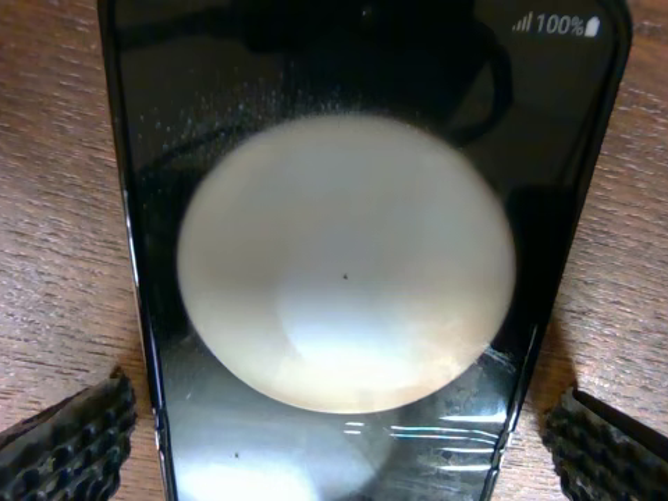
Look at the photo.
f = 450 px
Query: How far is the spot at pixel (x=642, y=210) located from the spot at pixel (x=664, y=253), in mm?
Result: 10 mm
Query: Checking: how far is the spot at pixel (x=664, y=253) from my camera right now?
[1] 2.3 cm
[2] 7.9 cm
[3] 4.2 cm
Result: 2
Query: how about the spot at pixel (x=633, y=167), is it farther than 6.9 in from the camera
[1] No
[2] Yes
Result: 1
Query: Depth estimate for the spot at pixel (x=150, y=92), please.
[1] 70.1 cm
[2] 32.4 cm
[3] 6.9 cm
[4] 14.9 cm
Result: 3
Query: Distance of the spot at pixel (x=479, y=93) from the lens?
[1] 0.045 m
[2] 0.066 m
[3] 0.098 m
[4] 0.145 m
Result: 2
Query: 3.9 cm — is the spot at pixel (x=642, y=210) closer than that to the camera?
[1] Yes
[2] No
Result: 2
